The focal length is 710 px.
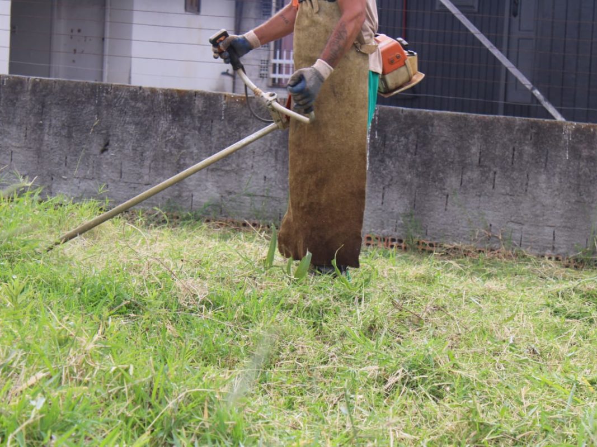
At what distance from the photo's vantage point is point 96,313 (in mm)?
2685

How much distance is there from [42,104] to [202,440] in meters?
4.31

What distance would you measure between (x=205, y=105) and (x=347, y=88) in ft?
7.99

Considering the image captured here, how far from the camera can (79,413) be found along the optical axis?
184cm

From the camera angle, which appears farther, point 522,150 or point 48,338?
point 522,150

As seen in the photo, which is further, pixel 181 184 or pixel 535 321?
pixel 181 184

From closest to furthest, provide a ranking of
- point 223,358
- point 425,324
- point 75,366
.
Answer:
point 75,366 < point 223,358 < point 425,324

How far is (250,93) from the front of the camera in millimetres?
7832

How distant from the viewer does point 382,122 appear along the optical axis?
5441 millimetres

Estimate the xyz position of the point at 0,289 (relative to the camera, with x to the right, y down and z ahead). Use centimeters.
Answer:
(-115, 25, 271)

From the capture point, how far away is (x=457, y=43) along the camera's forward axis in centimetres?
824

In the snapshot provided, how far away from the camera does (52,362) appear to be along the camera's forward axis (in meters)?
2.06

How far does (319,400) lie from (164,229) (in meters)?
2.86

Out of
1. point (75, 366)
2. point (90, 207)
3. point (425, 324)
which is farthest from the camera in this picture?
point (90, 207)

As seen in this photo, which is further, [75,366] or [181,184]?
[181,184]

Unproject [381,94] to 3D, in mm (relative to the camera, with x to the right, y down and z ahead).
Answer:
(434, -674, 3701)

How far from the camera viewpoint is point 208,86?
13.1 m

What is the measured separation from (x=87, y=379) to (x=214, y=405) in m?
0.37

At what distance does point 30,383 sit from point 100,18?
40.9ft

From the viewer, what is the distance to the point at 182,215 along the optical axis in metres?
5.48

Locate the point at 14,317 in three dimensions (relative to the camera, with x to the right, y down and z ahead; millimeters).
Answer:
(-974, 321, 2413)

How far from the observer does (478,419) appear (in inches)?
85.4

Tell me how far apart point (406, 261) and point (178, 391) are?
3.02 metres
